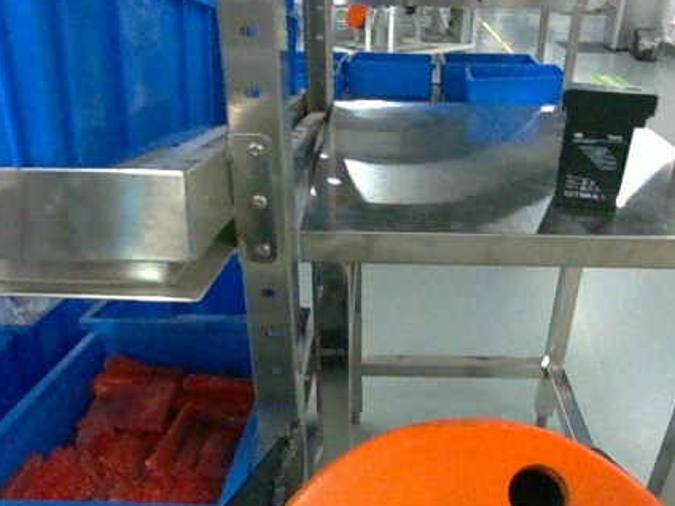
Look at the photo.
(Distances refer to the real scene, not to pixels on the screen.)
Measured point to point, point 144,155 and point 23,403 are 21 in apart.
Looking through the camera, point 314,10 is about 45 in away.
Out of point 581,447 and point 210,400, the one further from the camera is point 210,400.
